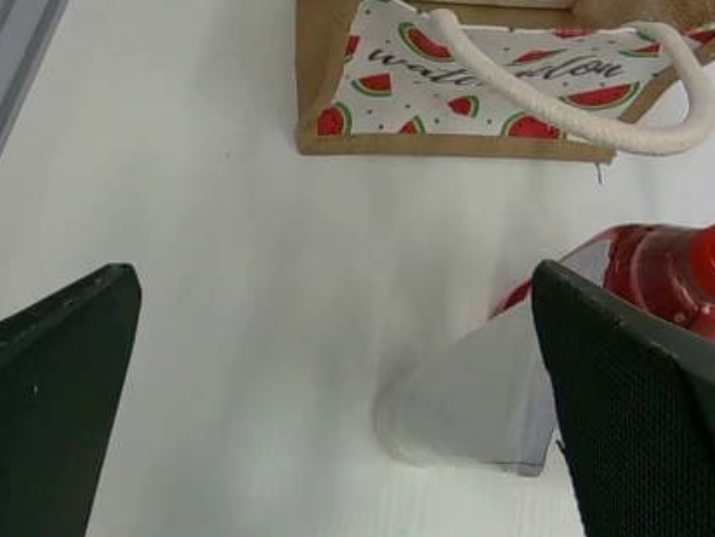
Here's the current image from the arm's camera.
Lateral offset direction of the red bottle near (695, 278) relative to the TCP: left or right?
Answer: Right
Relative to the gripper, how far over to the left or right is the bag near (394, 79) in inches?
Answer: 1.5 inches to the right
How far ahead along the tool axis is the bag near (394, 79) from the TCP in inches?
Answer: ~9.2 inches
